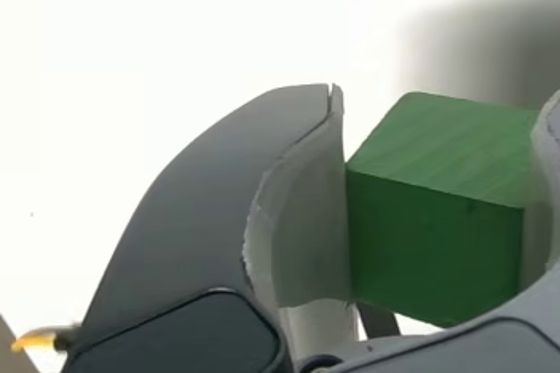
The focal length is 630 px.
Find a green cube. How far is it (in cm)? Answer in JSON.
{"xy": [439, 208], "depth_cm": 11.3}
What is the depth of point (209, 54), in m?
0.275
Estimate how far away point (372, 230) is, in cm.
12.1
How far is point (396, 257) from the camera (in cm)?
12.2
